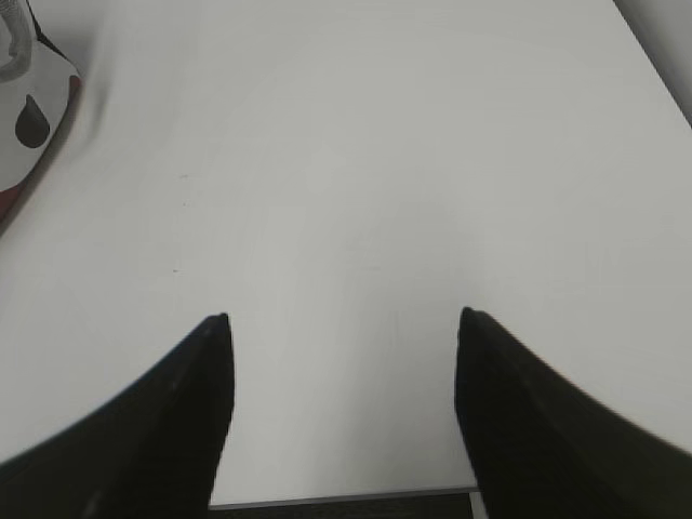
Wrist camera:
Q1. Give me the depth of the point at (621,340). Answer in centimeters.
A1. 34.6 centimetres

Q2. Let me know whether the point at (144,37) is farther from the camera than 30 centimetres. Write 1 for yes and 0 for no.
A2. 1

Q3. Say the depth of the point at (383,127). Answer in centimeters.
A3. 47.8 centimetres

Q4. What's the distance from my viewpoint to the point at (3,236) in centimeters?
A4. 44.2 centimetres

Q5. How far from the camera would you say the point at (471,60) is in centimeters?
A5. 51.9 centimetres

